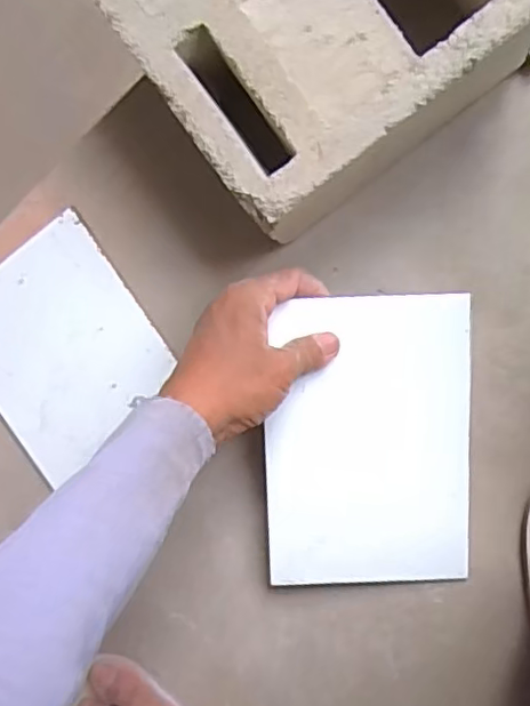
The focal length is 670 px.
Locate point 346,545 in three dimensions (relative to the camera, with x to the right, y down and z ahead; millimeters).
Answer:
(57, 134, 460)

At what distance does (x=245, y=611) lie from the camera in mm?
490

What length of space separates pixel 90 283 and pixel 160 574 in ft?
0.722

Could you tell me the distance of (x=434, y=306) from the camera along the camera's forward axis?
0.425 m

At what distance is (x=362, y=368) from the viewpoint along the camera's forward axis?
43.3 cm

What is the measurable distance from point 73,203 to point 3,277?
7.6 cm

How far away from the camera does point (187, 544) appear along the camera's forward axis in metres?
0.491

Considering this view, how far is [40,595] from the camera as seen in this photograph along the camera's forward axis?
0.278 meters

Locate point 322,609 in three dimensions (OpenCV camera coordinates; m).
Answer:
(0.042, 0.188, 0.482)

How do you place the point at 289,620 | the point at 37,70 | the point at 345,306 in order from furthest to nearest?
the point at 37,70, the point at 289,620, the point at 345,306

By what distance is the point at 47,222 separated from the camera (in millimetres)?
494

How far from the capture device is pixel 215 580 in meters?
0.491

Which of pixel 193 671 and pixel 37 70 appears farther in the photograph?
pixel 37 70

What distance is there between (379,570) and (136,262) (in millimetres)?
281

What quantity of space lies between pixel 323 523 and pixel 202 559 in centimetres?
10.0

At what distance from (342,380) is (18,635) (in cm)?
24.4

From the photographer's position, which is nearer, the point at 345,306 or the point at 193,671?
the point at 345,306

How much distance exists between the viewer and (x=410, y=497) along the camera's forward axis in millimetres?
451

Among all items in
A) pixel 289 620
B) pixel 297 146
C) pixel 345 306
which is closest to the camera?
pixel 297 146

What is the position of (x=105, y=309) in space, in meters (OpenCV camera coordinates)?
(-0.117, -0.032, 0.494)

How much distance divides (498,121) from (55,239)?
1.038 ft

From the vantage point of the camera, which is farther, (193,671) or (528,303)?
(193,671)

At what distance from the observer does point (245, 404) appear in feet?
1.198
